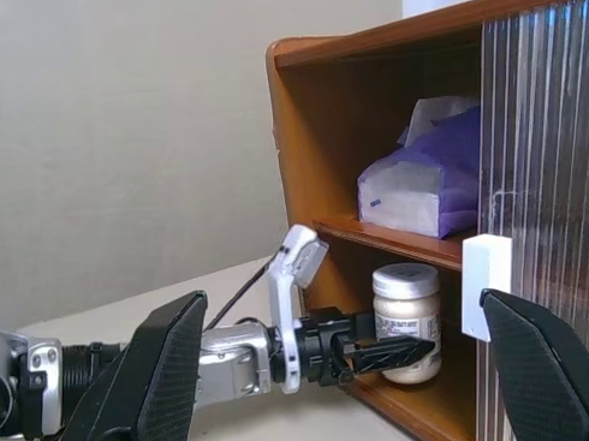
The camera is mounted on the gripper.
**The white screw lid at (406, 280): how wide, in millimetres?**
49 mm.

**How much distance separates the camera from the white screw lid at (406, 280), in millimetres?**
357 mm.

